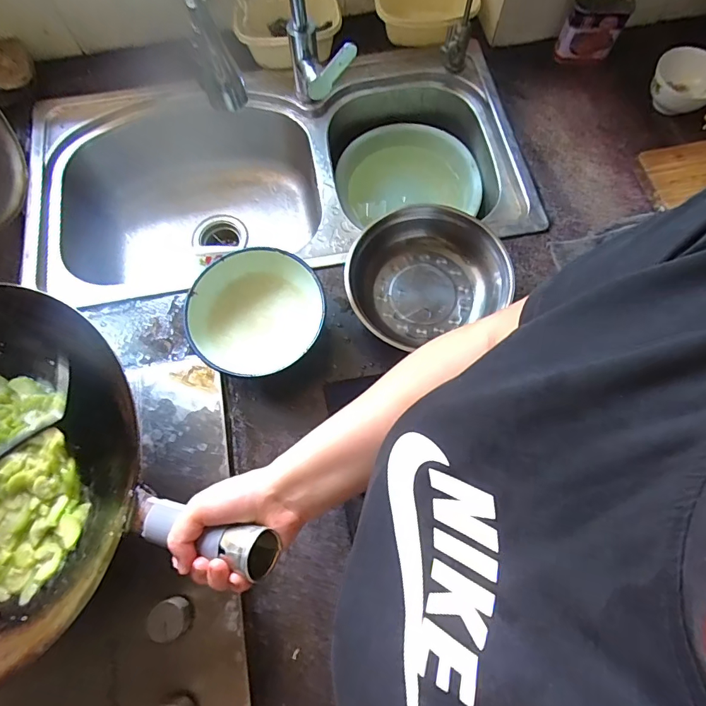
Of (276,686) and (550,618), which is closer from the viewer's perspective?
(550,618)

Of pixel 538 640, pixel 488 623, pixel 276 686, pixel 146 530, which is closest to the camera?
pixel 538 640

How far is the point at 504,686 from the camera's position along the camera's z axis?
0.508ft

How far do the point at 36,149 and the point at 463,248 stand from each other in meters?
0.74

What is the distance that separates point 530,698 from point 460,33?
0.89 metres

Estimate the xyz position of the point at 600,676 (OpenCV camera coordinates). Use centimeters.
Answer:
(7.8, 10.2, 13.7)

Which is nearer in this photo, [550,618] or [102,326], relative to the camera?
[550,618]

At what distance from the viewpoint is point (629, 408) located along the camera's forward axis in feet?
0.56

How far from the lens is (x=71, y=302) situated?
67.6 centimetres

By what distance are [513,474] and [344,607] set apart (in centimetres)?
12.0

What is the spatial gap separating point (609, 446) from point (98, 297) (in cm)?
75.8

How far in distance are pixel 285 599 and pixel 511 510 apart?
1.374 ft

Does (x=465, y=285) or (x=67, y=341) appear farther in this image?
(x=465, y=285)

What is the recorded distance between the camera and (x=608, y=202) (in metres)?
0.70

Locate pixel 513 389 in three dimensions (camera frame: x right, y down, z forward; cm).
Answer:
(7.8, 1.8, 21.3)

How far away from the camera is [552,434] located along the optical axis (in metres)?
0.19

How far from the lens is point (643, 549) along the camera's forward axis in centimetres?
14.6

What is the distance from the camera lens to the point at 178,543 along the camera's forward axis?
310mm

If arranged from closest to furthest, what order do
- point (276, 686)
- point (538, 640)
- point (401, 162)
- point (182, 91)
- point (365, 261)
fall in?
point (538, 640), point (276, 686), point (365, 261), point (182, 91), point (401, 162)

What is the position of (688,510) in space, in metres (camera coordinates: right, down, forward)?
(0.108, 0.051, 0.141)

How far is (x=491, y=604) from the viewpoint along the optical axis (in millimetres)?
186

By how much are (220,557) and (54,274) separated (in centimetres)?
58.6

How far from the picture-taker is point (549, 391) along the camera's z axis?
197 mm
